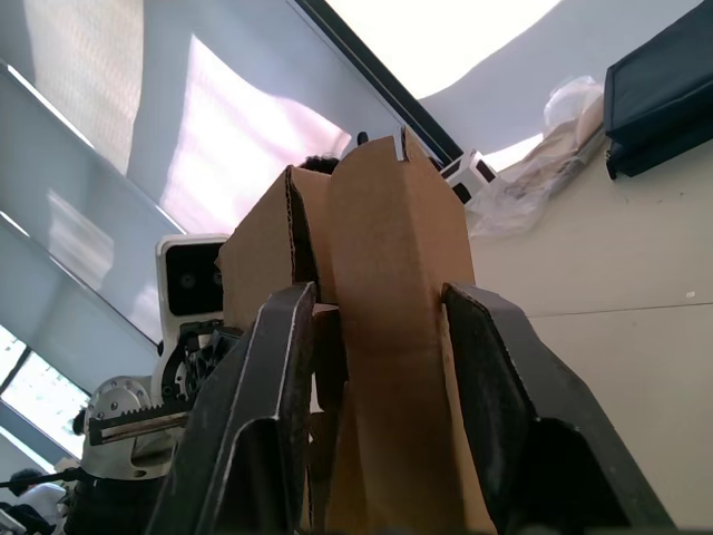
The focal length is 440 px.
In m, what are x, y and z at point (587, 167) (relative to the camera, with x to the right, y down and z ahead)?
(0.279, -0.118, 0.519)

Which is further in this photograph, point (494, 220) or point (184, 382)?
point (494, 220)

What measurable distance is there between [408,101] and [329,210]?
36.98 inches

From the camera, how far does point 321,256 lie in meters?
0.115

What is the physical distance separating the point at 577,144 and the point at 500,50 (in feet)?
0.991

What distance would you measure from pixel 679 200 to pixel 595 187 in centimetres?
12.4

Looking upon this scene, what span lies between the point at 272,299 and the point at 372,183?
0.126ft

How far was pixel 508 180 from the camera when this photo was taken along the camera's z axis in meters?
0.601

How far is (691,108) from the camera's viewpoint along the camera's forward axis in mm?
355

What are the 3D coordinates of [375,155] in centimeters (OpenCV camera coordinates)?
(0.5, -2.7, 10.7)

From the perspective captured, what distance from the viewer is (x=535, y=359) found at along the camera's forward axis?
0.066 metres

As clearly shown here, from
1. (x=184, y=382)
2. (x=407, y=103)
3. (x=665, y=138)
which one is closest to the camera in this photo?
(x=184, y=382)

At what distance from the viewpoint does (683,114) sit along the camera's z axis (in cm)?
36.0

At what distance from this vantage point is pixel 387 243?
101mm

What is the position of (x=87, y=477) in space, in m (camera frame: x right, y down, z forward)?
(-0.173, 0.137, 0.280)

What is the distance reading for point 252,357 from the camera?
67 millimetres

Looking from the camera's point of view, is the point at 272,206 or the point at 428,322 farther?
the point at 272,206

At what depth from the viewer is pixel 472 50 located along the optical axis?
784 millimetres

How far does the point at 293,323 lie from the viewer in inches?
2.99

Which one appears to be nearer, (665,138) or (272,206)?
(272,206)

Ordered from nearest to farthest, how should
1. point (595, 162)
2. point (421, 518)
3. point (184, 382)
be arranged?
point (421, 518)
point (184, 382)
point (595, 162)

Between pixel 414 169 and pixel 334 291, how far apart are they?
0.120 feet

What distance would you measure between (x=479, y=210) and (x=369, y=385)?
58.3 centimetres
